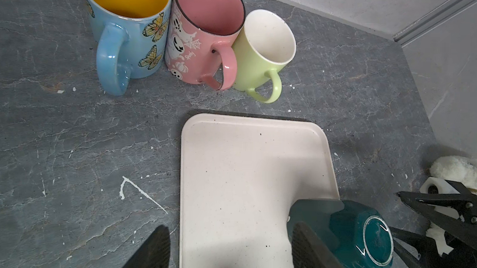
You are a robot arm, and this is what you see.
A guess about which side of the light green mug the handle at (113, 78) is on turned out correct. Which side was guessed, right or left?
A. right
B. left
B. left

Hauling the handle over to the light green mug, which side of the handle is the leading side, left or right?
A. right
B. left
A. right

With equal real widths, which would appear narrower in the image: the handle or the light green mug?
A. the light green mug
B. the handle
A. the light green mug

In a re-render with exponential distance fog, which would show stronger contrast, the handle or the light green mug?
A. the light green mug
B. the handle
B. the handle

